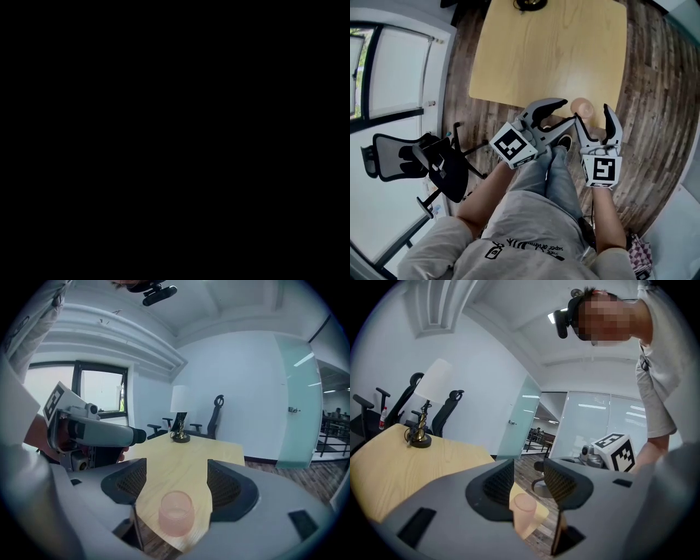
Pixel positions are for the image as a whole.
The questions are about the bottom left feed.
Query: How far back from the lens is the spot at pixel (147, 393), in cm? Round it. Spell it out.
Result: One hundred fifty-three centimetres
Query: Please report the distance between the lens and the lamp at (180, 400). Report lengths in cm. Round it. Spell it out.
Result: Fifty-one centimetres
Query: the spot at pixel (234, 389) further from lens than the spot at pixel (206, 402)
Result: No
Query: What is the depth value of the spot at pixel (122, 409), in cm? Round it. Spell it out.
Result: One hundred fifty-five centimetres
